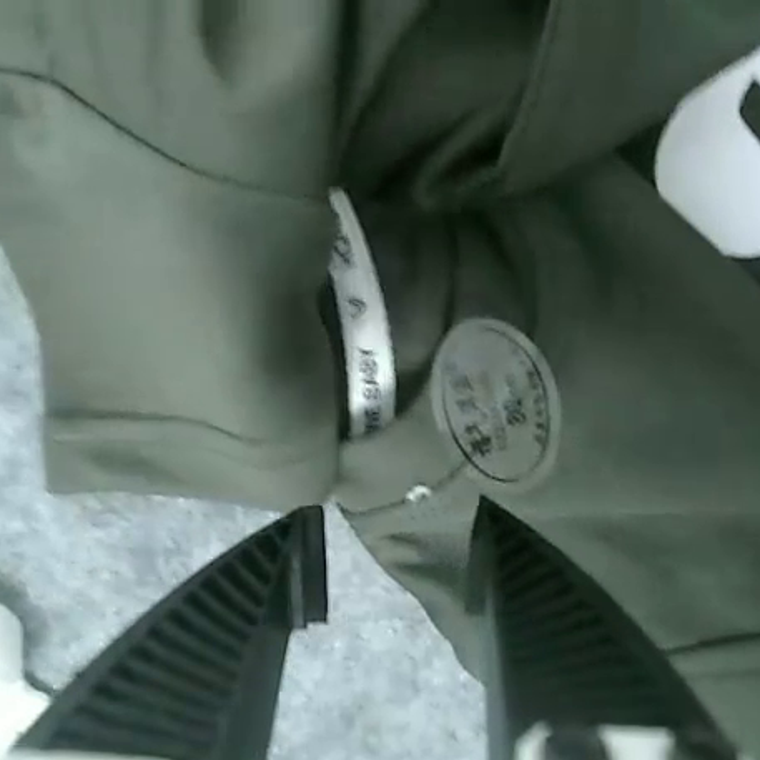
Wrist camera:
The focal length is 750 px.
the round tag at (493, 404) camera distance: 0.170 m
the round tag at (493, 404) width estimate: 0.034 m
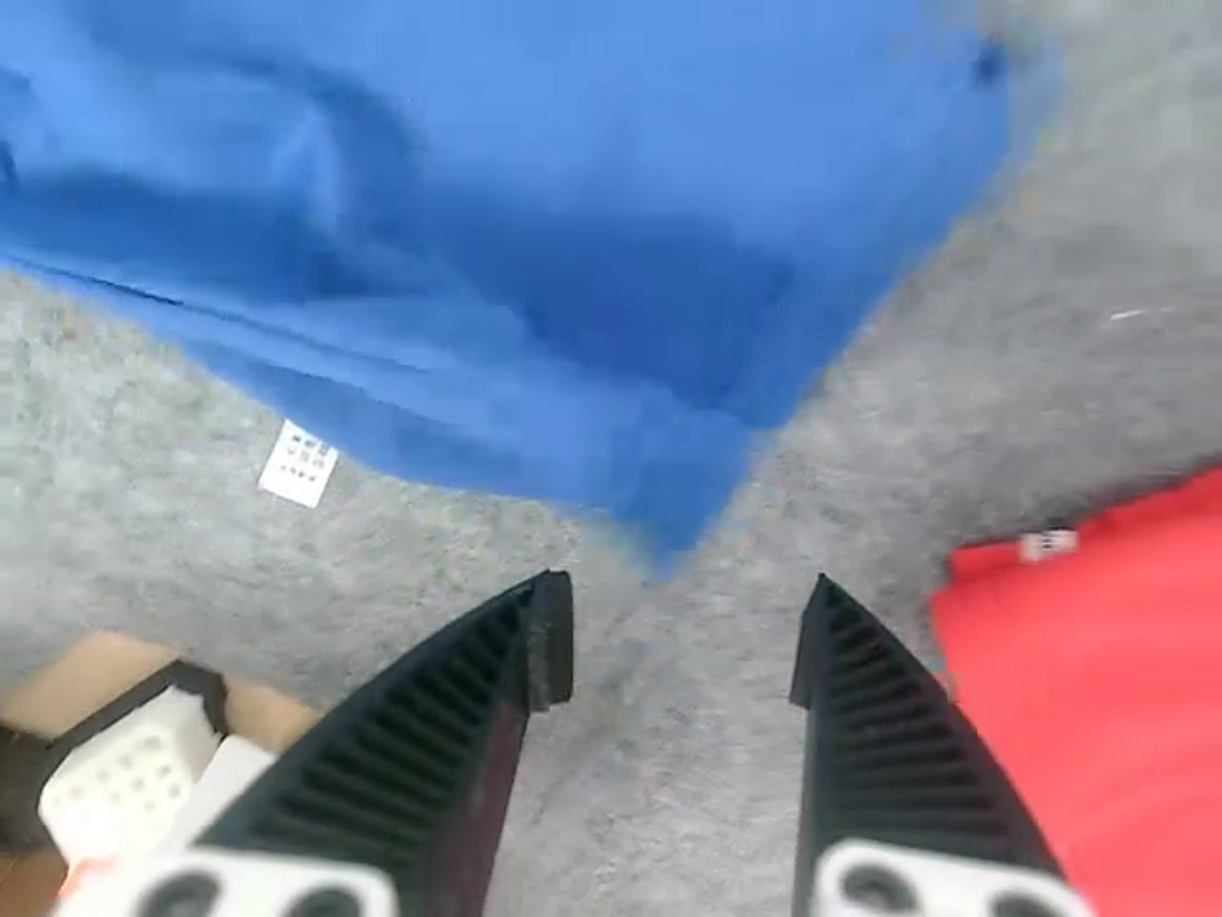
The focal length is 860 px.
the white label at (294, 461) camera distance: 0.215 m
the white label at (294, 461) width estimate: 0.016 m
